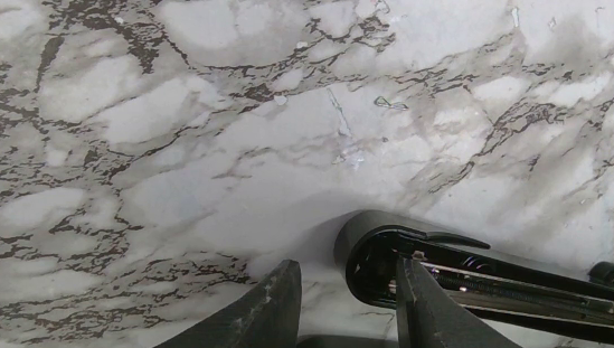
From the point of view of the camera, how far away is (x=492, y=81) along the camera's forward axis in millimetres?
172

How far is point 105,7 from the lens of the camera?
0.136 metres

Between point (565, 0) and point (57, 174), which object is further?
point (565, 0)

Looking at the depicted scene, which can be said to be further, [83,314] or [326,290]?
[326,290]

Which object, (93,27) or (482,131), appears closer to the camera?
(93,27)

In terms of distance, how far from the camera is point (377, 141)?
166 millimetres

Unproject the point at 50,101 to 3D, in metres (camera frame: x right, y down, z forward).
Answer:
(-0.066, -0.019, 0.138)

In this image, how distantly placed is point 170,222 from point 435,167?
92mm

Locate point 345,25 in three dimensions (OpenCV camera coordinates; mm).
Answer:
(12, -46, 153)

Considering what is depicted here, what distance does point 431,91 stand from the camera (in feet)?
0.546

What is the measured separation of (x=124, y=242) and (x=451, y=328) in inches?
4.10

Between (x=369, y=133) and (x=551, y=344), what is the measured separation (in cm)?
14.5

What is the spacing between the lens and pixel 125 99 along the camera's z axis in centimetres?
14.3

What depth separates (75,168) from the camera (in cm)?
14.4

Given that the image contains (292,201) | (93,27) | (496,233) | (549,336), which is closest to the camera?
(93,27)

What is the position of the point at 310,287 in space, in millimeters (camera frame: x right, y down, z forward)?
(2, 40, 172)

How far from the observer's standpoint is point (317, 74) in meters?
0.155

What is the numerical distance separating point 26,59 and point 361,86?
3.61 inches

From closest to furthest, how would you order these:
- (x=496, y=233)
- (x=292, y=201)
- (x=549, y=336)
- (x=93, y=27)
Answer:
(x=93, y=27) < (x=292, y=201) < (x=496, y=233) < (x=549, y=336)

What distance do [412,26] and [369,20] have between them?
1.5 centimetres

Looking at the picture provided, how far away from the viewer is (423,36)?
161mm

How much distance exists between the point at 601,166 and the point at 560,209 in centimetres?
2.7

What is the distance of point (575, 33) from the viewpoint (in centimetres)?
17.7
